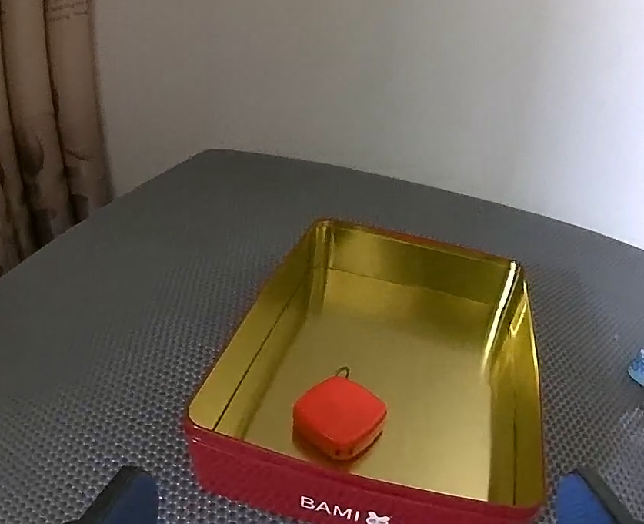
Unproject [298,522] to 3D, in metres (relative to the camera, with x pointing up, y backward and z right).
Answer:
(-0.144, -0.238, -0.015)

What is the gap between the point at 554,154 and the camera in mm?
542

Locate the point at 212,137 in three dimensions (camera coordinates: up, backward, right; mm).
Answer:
(204, -742, -178)

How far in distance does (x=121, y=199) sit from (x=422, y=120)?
0.406 m

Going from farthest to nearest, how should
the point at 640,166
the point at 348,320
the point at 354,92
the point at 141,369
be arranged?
the point at 354,92 → the point at 640,166 → the point at 348,320 → the point at 141,369

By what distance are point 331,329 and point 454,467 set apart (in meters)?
0.152

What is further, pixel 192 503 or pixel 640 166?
pixel 640 166

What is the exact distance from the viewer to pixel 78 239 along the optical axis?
49.7 cm

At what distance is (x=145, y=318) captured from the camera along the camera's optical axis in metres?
0.384

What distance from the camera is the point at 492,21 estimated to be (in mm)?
501

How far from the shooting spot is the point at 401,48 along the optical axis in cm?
56.4

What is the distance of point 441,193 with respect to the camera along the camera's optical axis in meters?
0.631

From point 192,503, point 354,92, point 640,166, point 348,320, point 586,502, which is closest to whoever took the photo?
point 586,502

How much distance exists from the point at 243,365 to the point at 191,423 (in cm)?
8.0

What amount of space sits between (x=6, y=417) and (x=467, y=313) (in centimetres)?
38.7

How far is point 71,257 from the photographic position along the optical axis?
0.463m

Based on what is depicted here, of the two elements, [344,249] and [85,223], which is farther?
[85,223]

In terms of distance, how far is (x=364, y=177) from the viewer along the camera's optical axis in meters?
0.662

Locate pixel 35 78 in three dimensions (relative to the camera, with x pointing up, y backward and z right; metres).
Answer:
(0.330, -0.666, -0.492)

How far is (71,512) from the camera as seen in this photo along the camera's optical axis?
226 mm

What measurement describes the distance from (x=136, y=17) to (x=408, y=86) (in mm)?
478

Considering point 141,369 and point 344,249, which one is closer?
point 141,369

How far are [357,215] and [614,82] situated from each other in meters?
0.362
